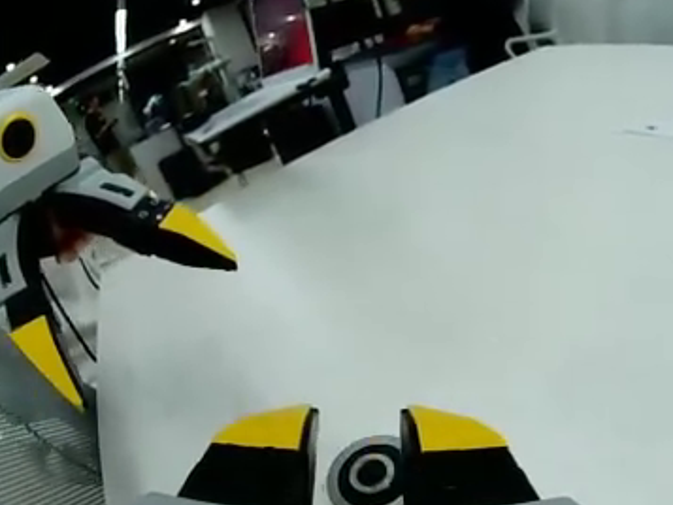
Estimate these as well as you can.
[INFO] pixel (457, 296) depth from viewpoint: 25 cm
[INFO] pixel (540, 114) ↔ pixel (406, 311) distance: 39 cm
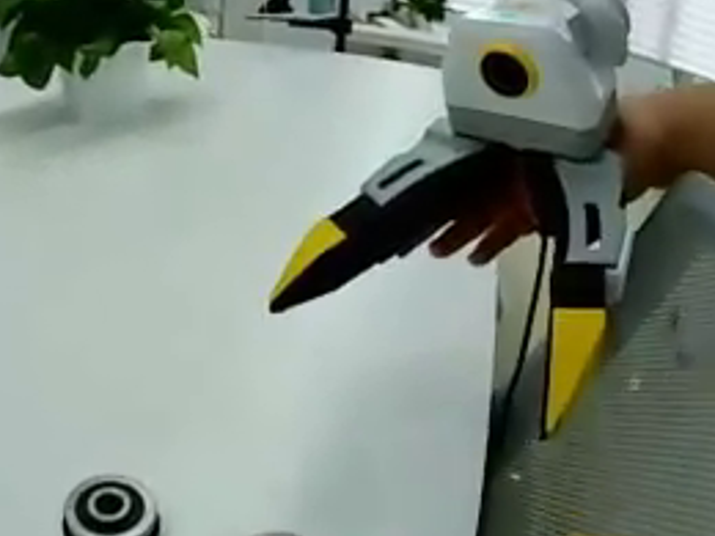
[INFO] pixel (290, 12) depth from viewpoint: 206 cm
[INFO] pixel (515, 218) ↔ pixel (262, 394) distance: 18 cm
